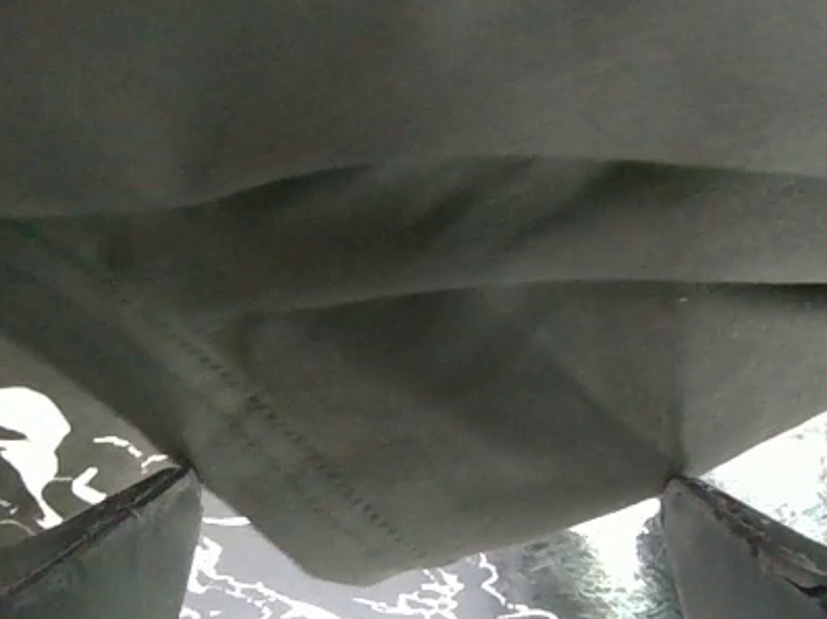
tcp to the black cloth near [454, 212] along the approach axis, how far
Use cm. 1.0 centimeters.
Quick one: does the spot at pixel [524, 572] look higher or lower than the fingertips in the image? Lower.
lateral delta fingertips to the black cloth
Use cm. Right 0.4 centimeters.
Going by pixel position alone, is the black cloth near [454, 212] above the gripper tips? Yes.
